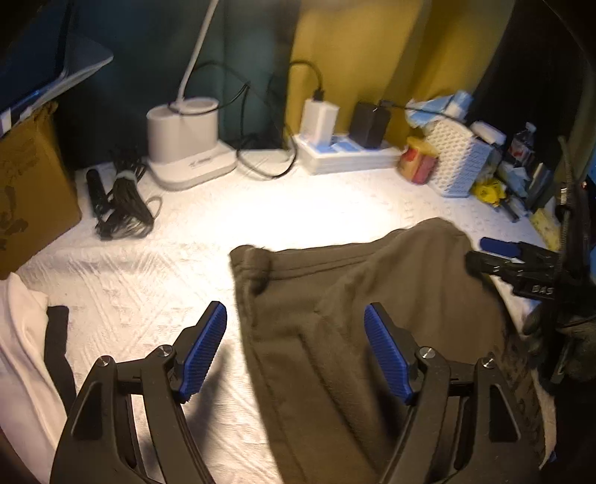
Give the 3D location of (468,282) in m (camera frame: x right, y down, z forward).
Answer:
(0.177, 0.037, 0.184)

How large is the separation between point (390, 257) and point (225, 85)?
0.27 metres

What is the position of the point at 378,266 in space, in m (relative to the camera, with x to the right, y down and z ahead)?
(0.070, 0.017, 0.183)

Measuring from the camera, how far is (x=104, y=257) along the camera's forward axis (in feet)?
0.46

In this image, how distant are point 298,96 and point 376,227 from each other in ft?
0.64

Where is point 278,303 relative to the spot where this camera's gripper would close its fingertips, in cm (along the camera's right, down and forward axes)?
(-1.0, 0.2, 1.2)

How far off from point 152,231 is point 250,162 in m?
0.15

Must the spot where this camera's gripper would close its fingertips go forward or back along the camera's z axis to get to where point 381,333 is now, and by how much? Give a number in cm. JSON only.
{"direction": "back", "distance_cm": 4.0}

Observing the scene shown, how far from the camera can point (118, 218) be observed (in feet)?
0.54

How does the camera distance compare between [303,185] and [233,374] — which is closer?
[233,374]

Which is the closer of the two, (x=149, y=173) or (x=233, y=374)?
(x=233, y=374)

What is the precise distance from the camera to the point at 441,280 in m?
0.18

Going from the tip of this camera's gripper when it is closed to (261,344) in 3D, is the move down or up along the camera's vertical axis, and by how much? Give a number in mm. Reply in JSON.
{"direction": "down", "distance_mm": 24}

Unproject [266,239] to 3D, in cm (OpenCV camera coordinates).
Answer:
(-2.4, -0.6, 19.5)

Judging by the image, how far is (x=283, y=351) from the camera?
12.4cm

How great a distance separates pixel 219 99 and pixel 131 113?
116 millimetres

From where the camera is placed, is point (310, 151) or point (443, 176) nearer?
point (310, 151)

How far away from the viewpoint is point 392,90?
0.28 meters

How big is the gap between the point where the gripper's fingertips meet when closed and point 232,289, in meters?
0.05

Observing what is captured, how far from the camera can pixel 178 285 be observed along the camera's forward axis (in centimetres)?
14.8

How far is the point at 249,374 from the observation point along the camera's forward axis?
0.387ft

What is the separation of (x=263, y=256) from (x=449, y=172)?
32.0 centimetres

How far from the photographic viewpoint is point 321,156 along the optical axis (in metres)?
0.27

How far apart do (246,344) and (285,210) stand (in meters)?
0.14

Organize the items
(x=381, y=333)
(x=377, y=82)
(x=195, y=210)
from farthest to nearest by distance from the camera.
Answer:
(x=377, y=82) > (x=195, y=210) > (x=381, y=333)

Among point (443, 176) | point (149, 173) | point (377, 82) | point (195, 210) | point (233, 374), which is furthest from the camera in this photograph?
point (443, 176)

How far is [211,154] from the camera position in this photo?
25.0cm
